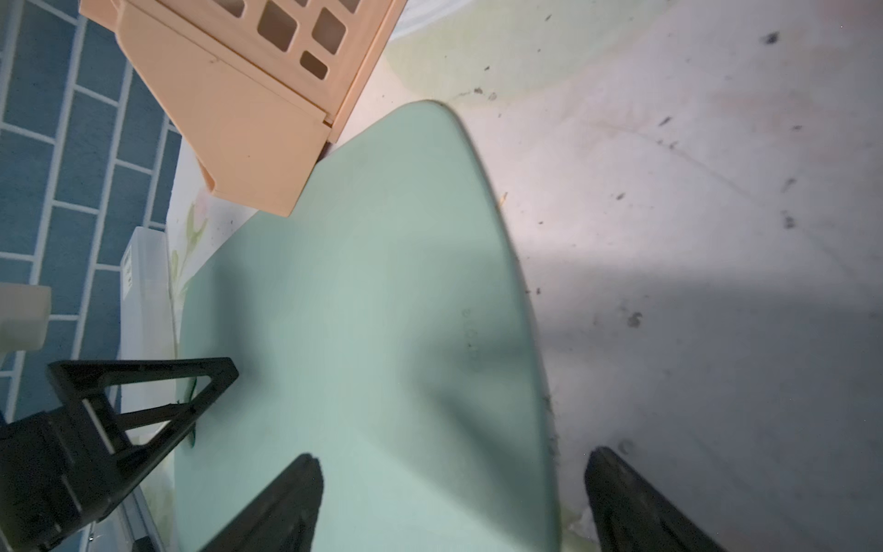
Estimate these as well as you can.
[request] Do we move right or left to line up with the mint-green plastic cutting board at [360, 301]?
[reply] left
[request] Please find the distance between the peach perforated plastic file organiser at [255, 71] and the gripper's fingertips. Give it in millimeters. Number only.
[reply] 176
[request] Tell me whether the mint-green plastic cutting board is above or below the gripper axis in the wrist view, and how far. Give it in millimeters. Number only. Use signs: + is down.
[reply] -8
